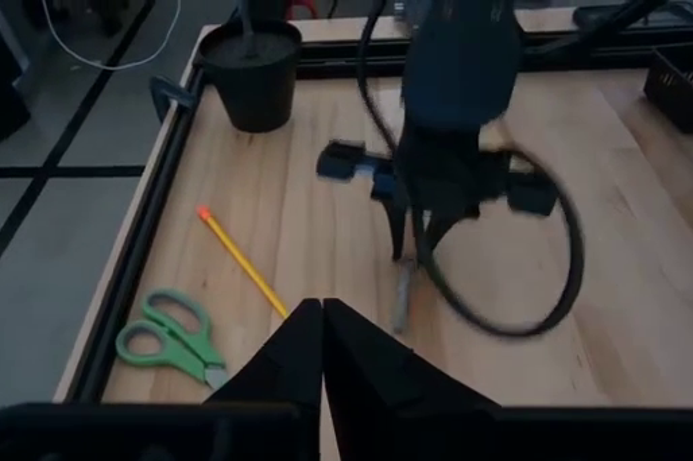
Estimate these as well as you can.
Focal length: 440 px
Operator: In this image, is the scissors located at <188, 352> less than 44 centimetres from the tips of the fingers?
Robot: yes
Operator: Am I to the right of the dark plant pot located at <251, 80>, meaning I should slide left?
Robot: yes
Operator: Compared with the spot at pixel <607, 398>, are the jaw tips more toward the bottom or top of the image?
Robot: top
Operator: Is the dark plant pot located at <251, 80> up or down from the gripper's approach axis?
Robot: up
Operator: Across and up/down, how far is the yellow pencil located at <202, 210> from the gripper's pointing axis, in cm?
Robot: left 10.2, then down 6.7
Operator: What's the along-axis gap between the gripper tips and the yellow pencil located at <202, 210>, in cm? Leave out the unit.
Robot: 35.1
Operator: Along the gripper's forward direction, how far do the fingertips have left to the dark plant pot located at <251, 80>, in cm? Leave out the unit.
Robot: 42.3
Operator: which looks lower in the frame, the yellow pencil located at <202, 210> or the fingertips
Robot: the fingertips
